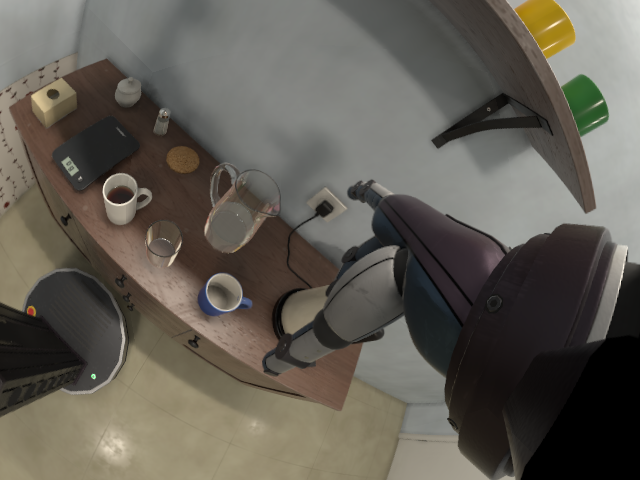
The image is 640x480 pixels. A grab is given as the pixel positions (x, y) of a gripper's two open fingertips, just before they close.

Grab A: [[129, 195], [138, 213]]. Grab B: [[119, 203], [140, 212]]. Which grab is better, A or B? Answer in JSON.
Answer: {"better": "A", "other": "slips"}

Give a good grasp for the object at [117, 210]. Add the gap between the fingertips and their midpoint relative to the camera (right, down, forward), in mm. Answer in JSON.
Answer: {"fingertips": [[129, 192], [136, 218]], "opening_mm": 67, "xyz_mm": [-396, -74, 416]}

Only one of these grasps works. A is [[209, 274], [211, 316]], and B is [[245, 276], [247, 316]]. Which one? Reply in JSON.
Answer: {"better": "A", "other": "misses"}

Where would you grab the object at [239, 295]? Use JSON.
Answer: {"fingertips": [[201, 284], [223, 316]]}

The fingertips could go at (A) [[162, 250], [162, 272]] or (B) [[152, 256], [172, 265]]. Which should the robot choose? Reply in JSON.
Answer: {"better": "A", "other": "finger_hits_object"}

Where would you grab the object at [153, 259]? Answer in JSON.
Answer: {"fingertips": [[142, 251], [175, 265]]}

